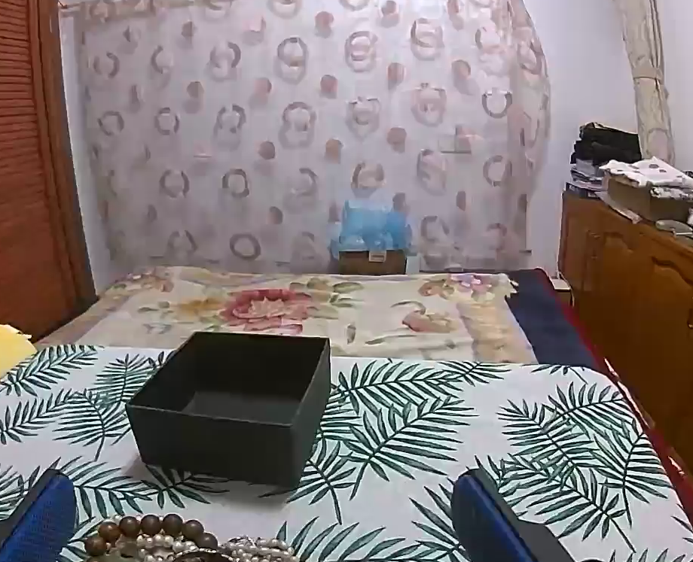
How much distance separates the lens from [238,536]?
0.816 feet

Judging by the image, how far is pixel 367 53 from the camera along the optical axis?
6.582ft

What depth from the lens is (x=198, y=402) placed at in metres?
0.397

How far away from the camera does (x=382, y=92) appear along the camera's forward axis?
2.071 metres

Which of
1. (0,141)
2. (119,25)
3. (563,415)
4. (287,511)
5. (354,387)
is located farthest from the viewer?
(119,25)

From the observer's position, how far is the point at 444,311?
4.322ft

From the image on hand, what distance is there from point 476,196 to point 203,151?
1.328 meters

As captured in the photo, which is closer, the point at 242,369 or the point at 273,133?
the point at 242,369

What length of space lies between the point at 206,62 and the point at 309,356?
6.774 ft

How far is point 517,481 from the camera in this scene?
0.980ft

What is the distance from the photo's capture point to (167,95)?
2049 millimetres

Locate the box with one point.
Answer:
(236, 408)

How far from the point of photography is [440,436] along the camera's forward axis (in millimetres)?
352

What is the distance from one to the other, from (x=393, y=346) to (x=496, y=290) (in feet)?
1.714

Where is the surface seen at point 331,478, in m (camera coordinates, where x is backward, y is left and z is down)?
(-0.308, 0.007, 0.139)

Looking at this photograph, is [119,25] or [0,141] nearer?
[0,141]

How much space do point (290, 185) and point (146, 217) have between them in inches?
30.32

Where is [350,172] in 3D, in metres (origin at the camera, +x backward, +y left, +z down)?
(-2.200, -0.030, -0.521)
